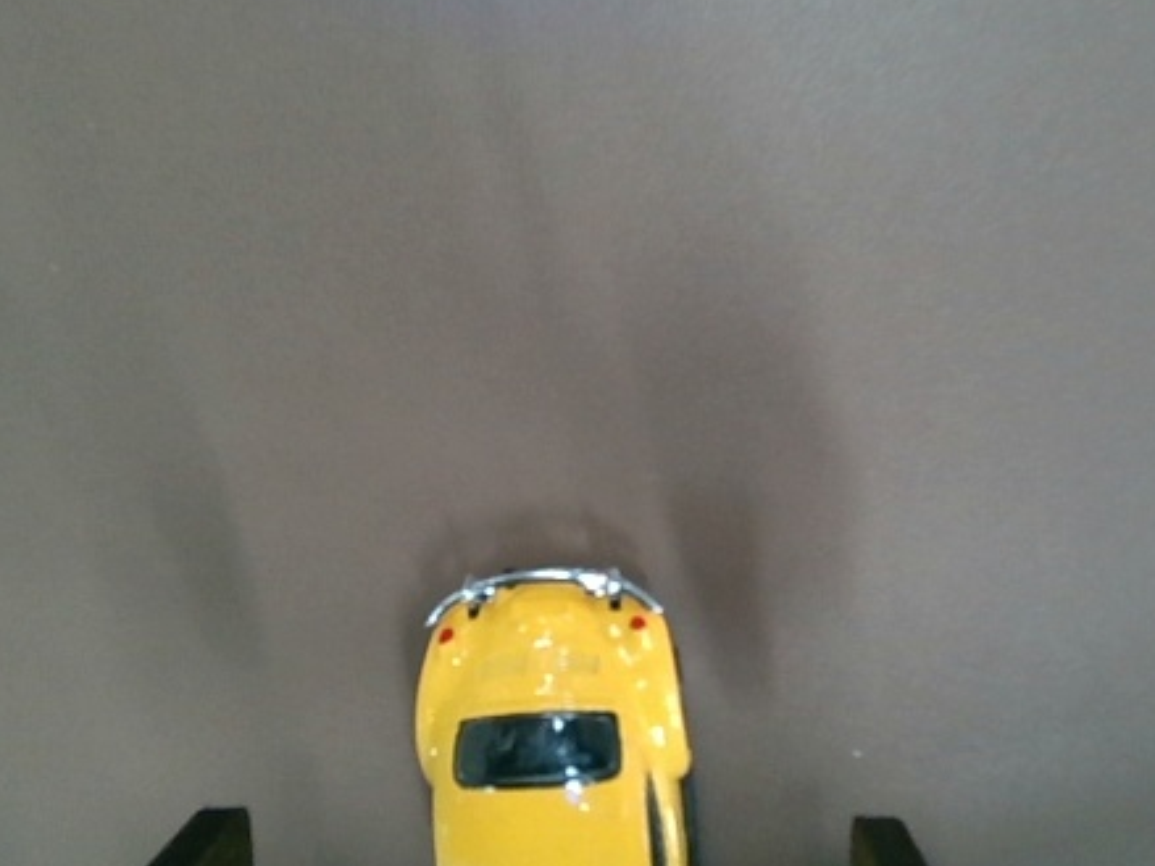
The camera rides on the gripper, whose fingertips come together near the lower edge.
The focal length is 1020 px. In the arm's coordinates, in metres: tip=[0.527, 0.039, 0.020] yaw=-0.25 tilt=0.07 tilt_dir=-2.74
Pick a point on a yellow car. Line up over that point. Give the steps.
Yellow car: at (553, 751)
Where the gripper would land: (560, 838)
Gap right in the picture ≈ 0.001 m
Gap up in the picture ≈ 0.018 m
Picture right, in the arm's axes = (cos(yaw), sin(yaw)) = (cos(-0.25), sin(-0.25)) = (0.969, -0.247)
Picture up, in the arm's axes = (-sin(yaw), cos(yaw)) = (0.247, 0.969)
Move = gap right · picture right + gap up · picture up = 0.001 · (0.969, -0.247) + 0.018 · (0.247, 0.969) = (0.005, 0.017) m
Goal = tip + move = (0.527, 0.039) + (0.005, 0.017) = (0.532, 0.056) m
Distance to move = √(0.005² + 0.017²) = 0.018 m
Lined up to begin with (within 0.02 m)? 0.018 < 0.02, so yes
